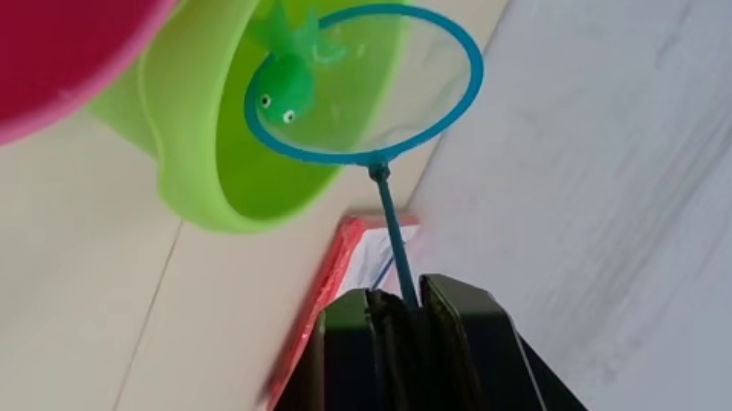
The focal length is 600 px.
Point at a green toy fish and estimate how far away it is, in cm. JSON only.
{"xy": [285, 86], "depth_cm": 17.6}
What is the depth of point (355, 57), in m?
0.190
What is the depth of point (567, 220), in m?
0.652
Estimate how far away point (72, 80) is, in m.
0.134
